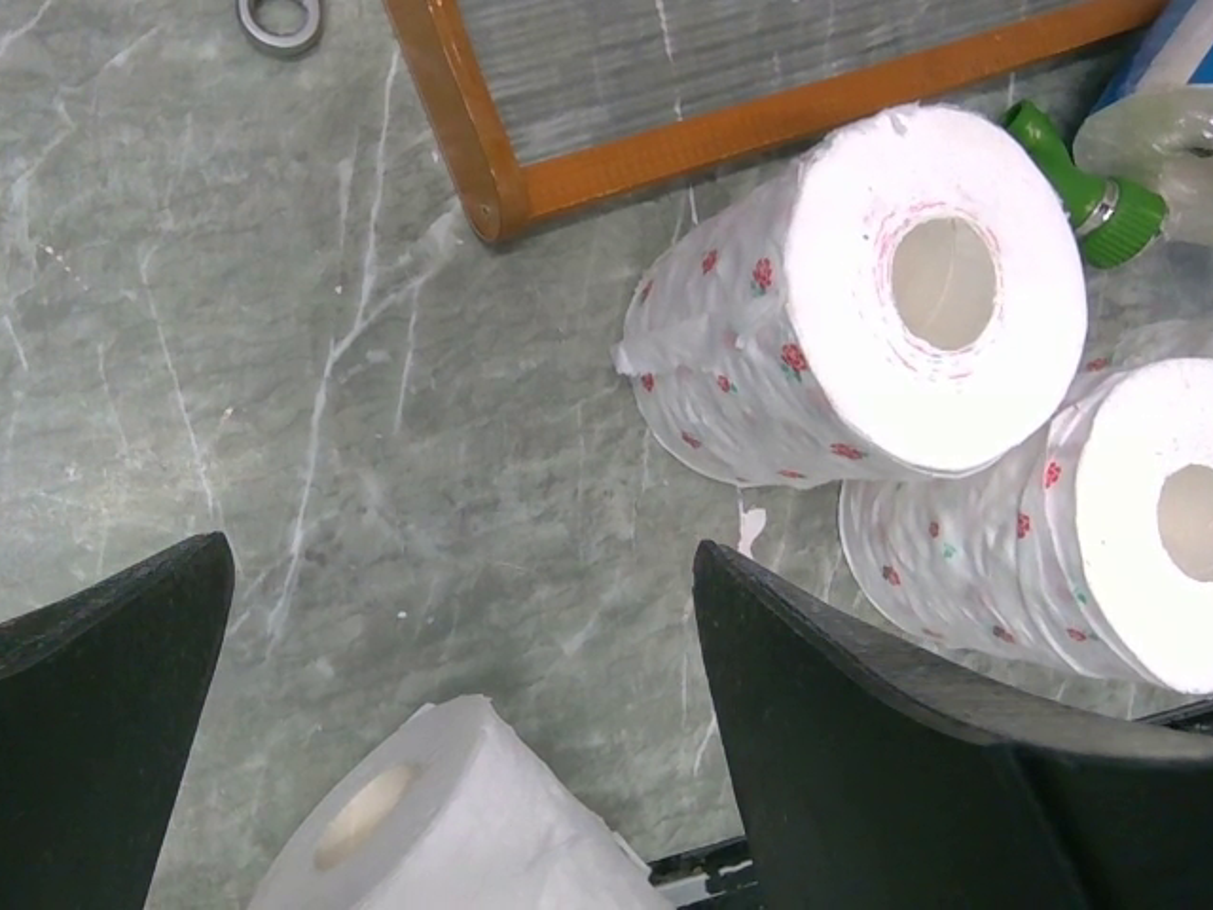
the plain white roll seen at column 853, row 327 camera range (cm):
23
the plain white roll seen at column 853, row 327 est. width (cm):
11
